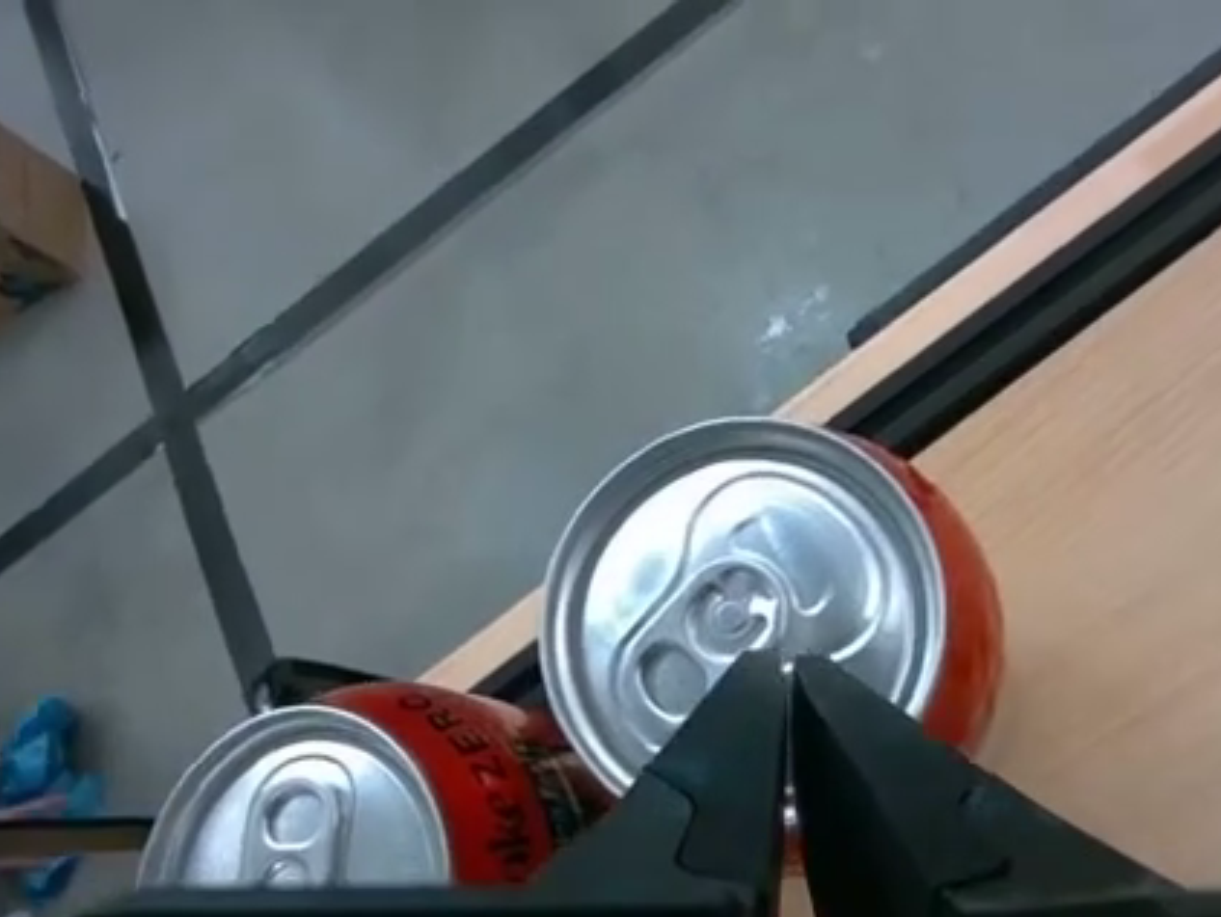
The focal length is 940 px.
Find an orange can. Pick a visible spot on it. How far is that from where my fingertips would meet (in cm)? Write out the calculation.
Where the fingertips would meet: at (786, 693), depth ≈ 11.0 cm
Orange can: at (765, 620), depth ≈ 11.6 cm
Ahead = object depth − fingertip depth = 11.6 − 11.0 = 0.6 cm
Right of the fingertips ≈ -0.2 cm
Down from the fingertips ≈ -0.8 cm
Straight-line distance = √(ahead² + right² + down²) = √(0.6² + (-0.2)² + (-0.8)²) = 1.0 cm
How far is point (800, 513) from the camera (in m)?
0.118
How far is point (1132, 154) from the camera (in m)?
0.281
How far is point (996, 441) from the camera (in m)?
0.236
